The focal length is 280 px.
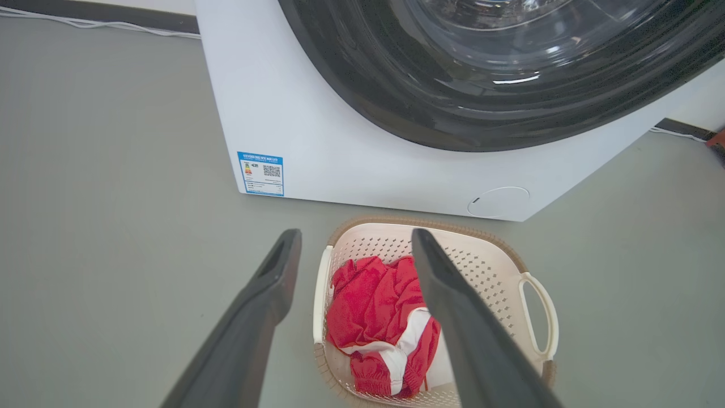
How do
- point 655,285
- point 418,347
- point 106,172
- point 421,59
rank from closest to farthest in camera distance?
point 421,59
point 418,347
point 106,172
point 655,285

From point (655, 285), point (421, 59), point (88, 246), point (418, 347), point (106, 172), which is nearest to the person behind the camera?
point (421, 59)

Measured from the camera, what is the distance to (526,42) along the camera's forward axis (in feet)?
0.990

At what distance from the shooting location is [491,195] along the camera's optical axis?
52.5 centimetres

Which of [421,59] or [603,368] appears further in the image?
[603,368]

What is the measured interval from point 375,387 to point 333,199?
0.314 metres

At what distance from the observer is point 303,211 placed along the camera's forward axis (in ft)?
1.792

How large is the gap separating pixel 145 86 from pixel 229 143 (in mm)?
442

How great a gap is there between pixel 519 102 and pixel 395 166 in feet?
0.630

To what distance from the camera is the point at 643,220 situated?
72.3 centimetres

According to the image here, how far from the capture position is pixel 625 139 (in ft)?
1.302

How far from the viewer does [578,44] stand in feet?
0.963

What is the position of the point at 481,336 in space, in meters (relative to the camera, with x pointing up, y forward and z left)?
(-0.032, 0.062, -0.028)

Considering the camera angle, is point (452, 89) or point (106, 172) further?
point (106, 172)

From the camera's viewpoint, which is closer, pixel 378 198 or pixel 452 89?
pixel 452 89

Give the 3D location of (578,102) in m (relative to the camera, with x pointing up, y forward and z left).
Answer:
(0.112, 0.324, -0.264)

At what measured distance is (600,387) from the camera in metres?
0.470

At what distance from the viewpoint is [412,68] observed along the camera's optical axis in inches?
11.70

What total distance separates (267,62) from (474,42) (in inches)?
8.94

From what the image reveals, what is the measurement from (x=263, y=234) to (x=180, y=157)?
248mm

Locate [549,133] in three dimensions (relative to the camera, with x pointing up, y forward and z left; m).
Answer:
(0.081, 0.358, -0.251)

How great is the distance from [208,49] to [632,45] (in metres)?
0.452

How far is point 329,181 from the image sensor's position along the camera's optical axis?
0.487 meters
